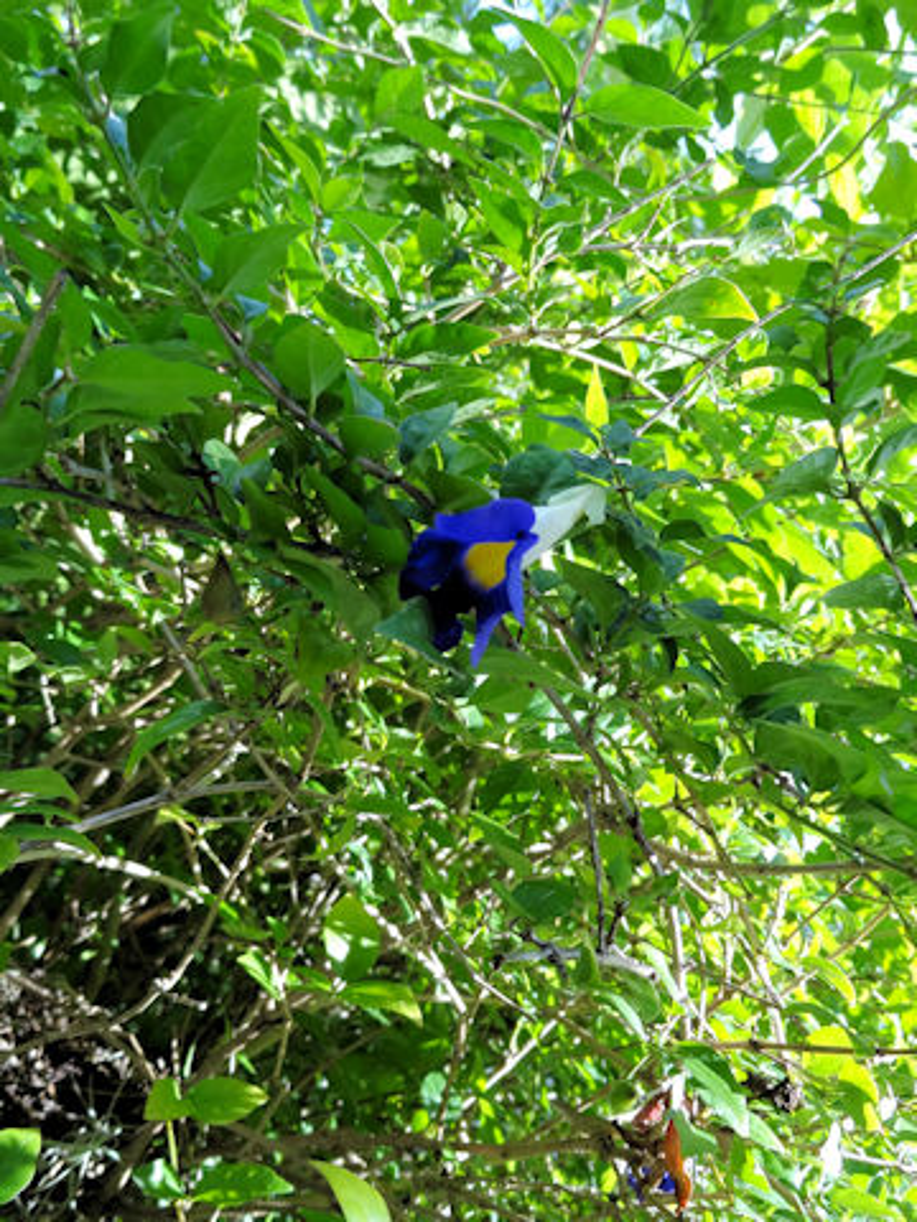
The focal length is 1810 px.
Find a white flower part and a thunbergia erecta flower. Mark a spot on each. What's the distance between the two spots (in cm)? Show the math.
White flower part: pixel (564, 518), depth ≈ 47.6 cm
Thunbergia erecta flower: pixel (487, 561), depth ≈ 45.1 cm
Gap in the image plane ≈ 2.4 cm
Depth gap = 47.6 - 45.1 = 2.5 cm
Straight-line distance = √(gap in the image plane² + depth gap²) = √(2.4² + 2.5²) = 3.5 cm
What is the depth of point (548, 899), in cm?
57.5
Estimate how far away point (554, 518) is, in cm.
47.4
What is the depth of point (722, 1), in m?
0.71
